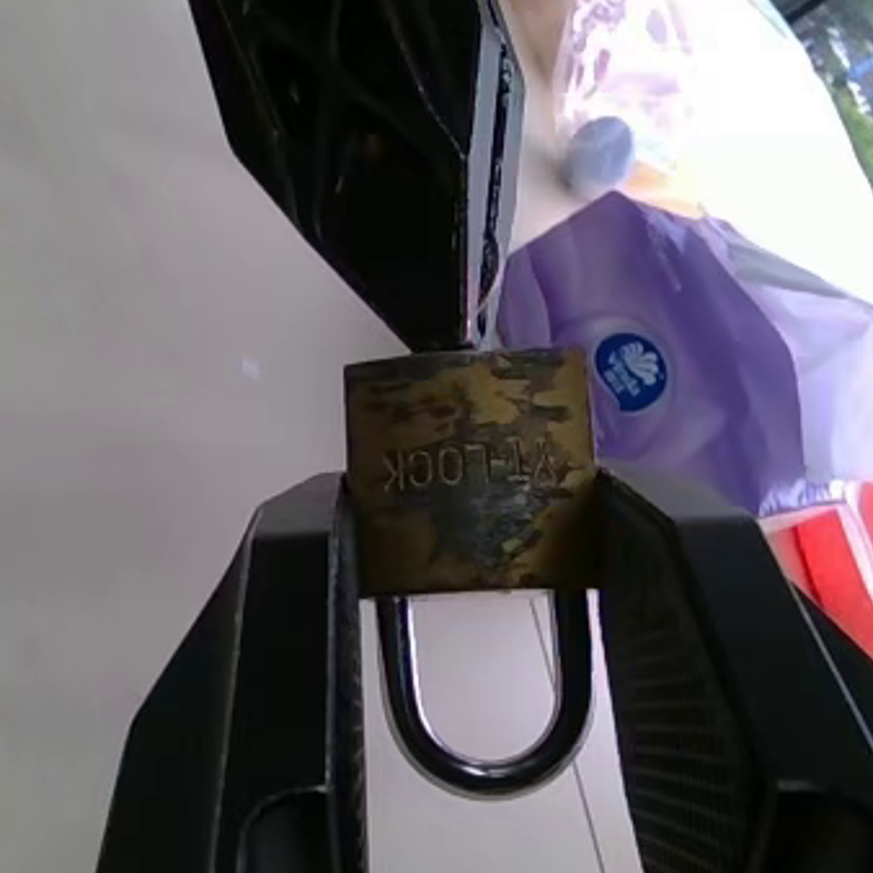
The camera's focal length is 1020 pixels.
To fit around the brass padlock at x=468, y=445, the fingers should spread 2.3 centimeters.
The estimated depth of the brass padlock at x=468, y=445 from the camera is 9.7 centimeters.
